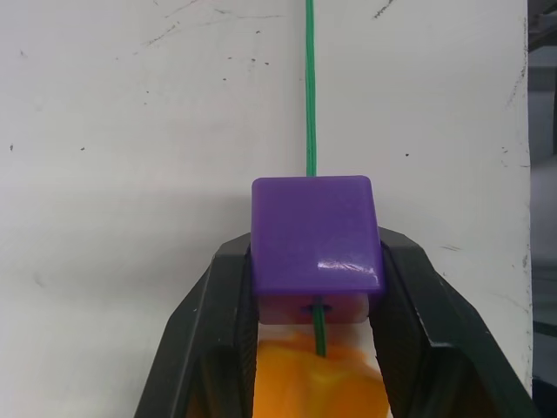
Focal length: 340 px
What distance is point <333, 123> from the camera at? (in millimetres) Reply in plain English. In camera coordinates, point <333, 123> has a depth of 118 millimetres.
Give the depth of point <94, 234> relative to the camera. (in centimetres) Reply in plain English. The camera sees point <94, 234> at a depth of 11.7 centimetres.
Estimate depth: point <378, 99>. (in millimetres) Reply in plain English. The z-distance from the camera to point <378, 99> is 119 millimetres.
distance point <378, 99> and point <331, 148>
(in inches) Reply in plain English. Measured point to point, point <378, 99> and point <331, 148> are 1.0 inches apart.
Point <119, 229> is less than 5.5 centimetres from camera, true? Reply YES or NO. NO
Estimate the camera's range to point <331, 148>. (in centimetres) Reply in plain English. From the viewpoint of this photo, point <331, 148> is 11.6 centimetres away.
